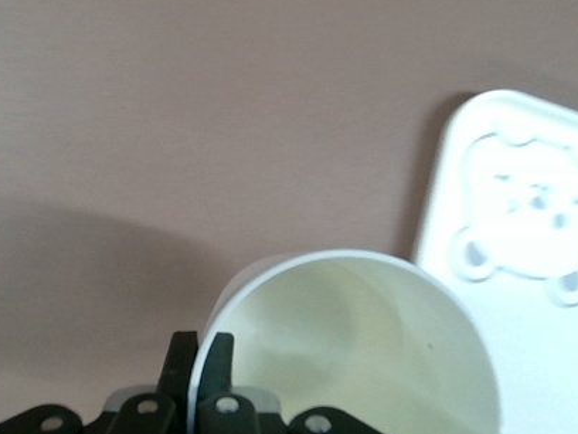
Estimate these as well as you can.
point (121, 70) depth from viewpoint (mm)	260
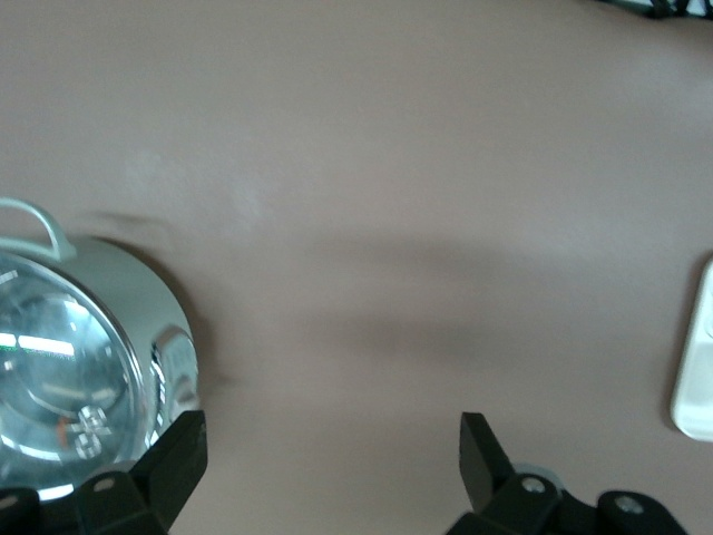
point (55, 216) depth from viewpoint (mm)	442
